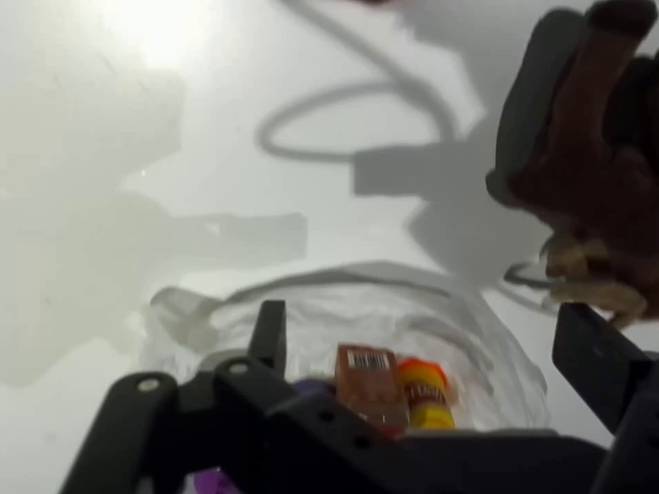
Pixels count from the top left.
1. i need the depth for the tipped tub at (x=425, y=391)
39.2 centimetres
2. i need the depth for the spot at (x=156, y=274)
36.1 centimetres
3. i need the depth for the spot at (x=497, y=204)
35.4 centimetres
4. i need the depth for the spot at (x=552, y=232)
36.7 centimetres
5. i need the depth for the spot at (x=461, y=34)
30.5 centimetres
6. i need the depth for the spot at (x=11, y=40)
29.2 centimetres
